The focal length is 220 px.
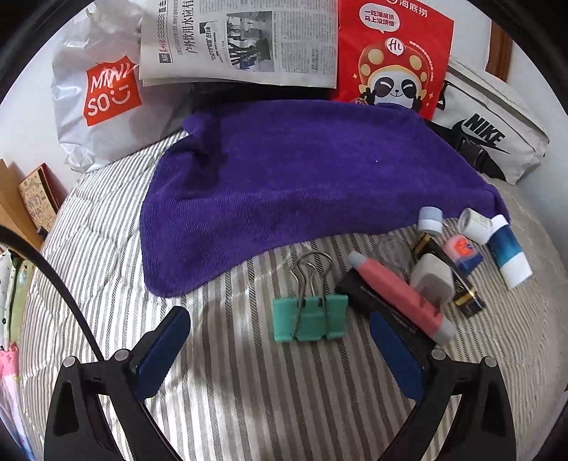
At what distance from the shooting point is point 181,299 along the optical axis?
0.132 meters

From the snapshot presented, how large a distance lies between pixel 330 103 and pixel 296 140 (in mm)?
96

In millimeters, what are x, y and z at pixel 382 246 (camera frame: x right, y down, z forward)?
(80, 0, 157)

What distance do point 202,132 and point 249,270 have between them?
0.160 m

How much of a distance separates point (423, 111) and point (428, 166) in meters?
0.184

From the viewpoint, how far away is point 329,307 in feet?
0.378

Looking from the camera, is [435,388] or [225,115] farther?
[225,115]

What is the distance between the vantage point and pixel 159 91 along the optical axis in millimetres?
198

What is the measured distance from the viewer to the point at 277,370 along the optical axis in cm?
10.8

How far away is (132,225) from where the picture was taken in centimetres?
17.0

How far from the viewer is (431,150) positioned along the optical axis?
0.241 meters

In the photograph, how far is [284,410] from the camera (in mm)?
94

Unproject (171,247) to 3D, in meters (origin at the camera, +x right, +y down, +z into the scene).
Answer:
(-0.070, 0.001, 0.127)

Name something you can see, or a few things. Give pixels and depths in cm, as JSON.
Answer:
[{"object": "black bar", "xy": [372, 301], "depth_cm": 12.0}, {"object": "striped bedcover", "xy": [248, 397], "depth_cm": 9.8}]

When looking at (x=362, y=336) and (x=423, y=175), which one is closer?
(x=362, y=336)

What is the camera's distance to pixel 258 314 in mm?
128

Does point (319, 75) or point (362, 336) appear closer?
point (362, 336)

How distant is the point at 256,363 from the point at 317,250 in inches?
3.43
